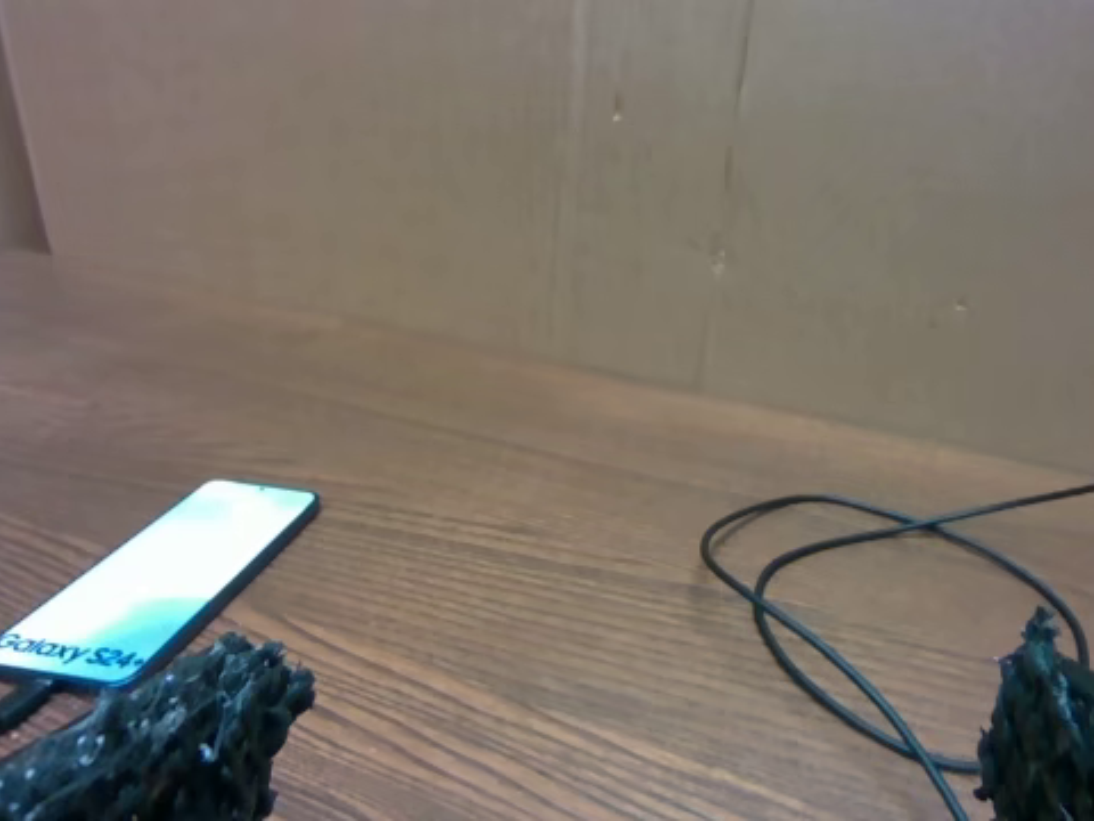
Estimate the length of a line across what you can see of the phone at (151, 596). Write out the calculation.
Physical span ≈ 15.3 cm
Opposite edges: (45, 676), (294, 491)
Span in pixels = √((294 - 45)² + (676 - 491)²) = 310 px
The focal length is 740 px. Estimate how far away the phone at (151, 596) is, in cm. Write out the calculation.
Distance from the camera = focal length · physical span / span in pixels = 740 · 15.3 / 310 = 36.5 cm
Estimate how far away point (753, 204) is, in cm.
59.5
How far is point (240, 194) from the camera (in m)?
0.76
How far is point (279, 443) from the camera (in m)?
0.52
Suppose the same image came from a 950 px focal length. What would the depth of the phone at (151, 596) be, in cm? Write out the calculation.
Distance from the camera = focal length · physical span / span in pixels = 950 · 15.3 / 310 = 46.9 cm
